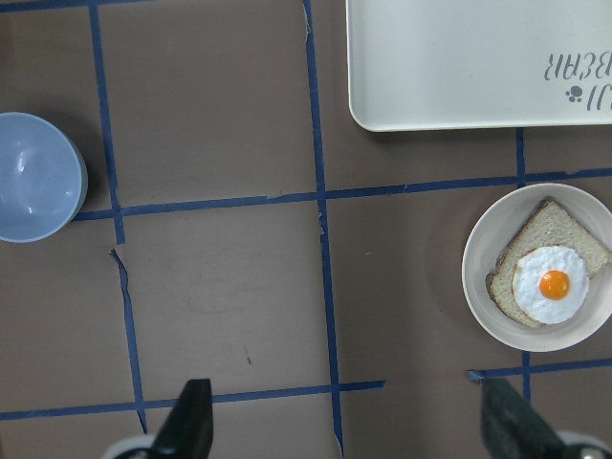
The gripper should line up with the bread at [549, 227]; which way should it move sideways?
Right

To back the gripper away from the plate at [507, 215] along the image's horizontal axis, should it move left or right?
Left

